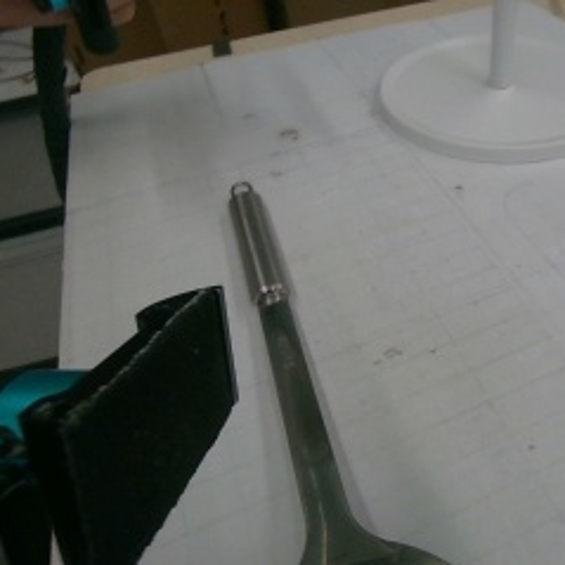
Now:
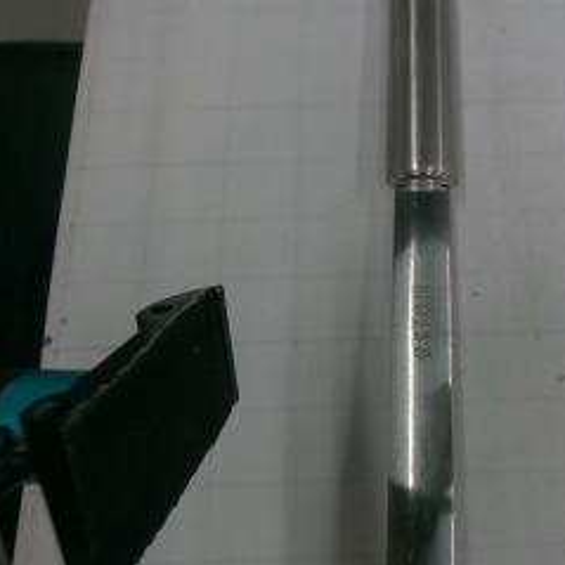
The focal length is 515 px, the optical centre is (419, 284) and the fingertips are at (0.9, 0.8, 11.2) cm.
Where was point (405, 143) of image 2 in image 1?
[255, 277]
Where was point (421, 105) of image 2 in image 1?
[259, 254]
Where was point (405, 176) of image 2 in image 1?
[261, 295]
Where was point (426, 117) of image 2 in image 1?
[263, 260]
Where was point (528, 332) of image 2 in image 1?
[352, 348]
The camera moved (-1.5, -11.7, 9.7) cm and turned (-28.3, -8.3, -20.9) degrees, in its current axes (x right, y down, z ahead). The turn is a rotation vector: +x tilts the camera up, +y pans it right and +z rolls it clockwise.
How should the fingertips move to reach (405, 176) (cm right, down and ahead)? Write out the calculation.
In image 1: (261, 295)
Lens distortion: small
Without the rotation = (261, 295) rotated by (28.3, 8.3, 20.9) degrees = (380, -23)
Shift in y = -23 - 176 = -199 px
Pixels from centre = -23 - 284 = -307 px
Depth = (focal length * move down - pixels from centre * move ahead) / shift = (515 * (-11.7) - (-307) * 9.7) / (-199) = (-6025.5 - (-2977.9)) / (-199) = -3047.6 / (-199) = 15.3 cm
Right of the camera = (x - centre x) * depth / focal length = (405 - 419) * 15.3 / 515 = -0.4 cm
Down from the camera = (y - centre y) * depth / focal length = (176 - 284) * 15.3 / 515 = -3.2 cm
Offset = (right, down, depth) - fingertips = (-0.4, -3.2, 15.3) - (0.9, 0.8, 11.2) = (-1.3, -4.0, 4.1) cm
Between the fingers? no
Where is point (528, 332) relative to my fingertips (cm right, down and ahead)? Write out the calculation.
In image 1: (352, 348)
Lens distortion: small
Without the rotation = (352, 348) rotated by (28.3, 8.3, 20.9) degrees = (454, 74)
Shift in y = 74 - 332 = -258 px
Pixels from centre = 74 - 284 = -210 px
Depth = (focal length * move down - pixels from centre * move ahead) / shift = (515 * (-11.7) - (-210) * 9.7) / (-258) = (-6025.5 - (-2037)) / (-258) = -3988.5 / (-258) = 15.5 cm
Right of the camera = (x - centre x) * depth / focal length = (528 - 419) * 15.5 / 515 = 3.3 cm
Down from the camera = (y - centre y) * depth / focal length = (332 - 284) * 15.5 / 515 = 1.4 cm
Offset = (right, down, depth) - fingertips = (3.3, 1.4, 15.5) - (0.9, 0.8, 11.2) = (2.4, 0.6, 4.3) cm
Between the fingers? no
